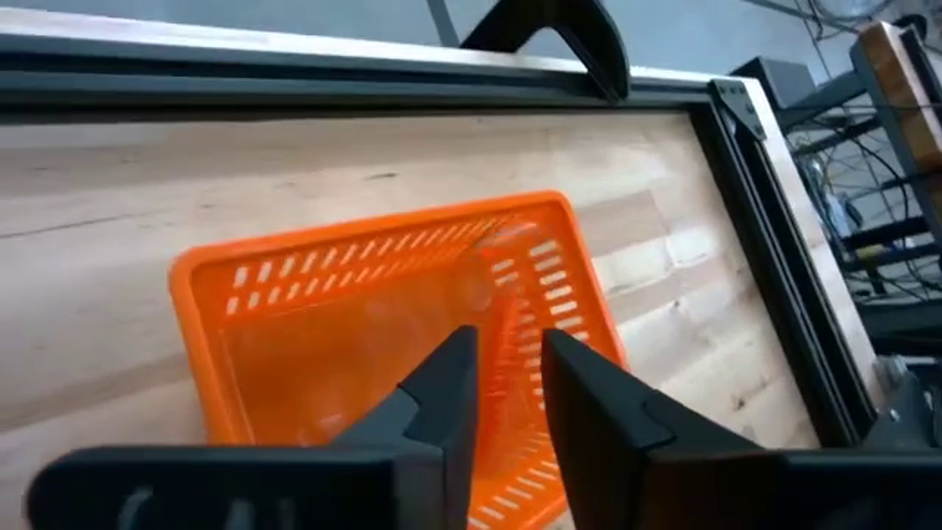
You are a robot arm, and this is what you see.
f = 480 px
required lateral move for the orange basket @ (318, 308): left
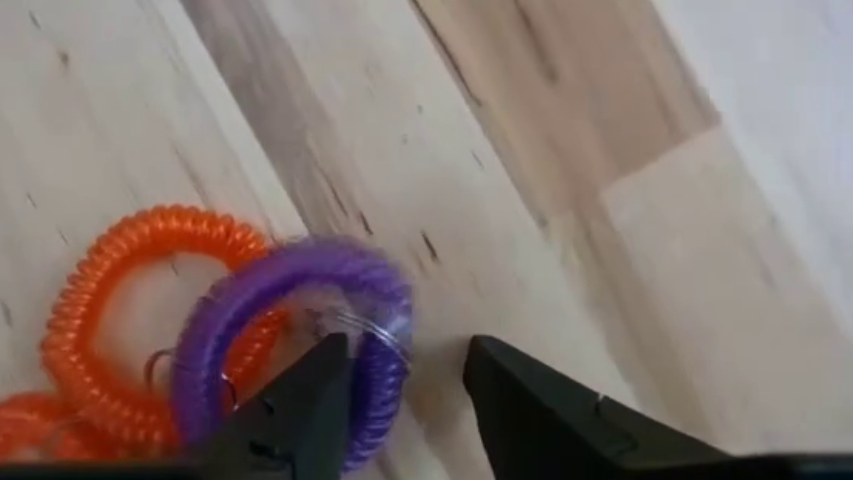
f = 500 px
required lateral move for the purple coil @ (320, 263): left
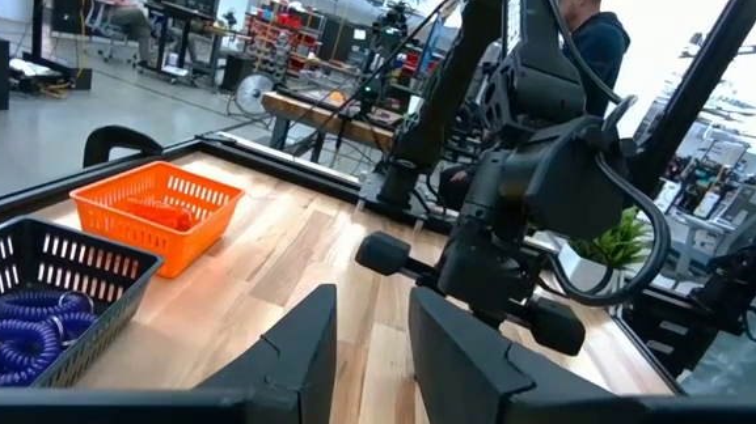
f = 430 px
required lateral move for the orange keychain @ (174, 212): left
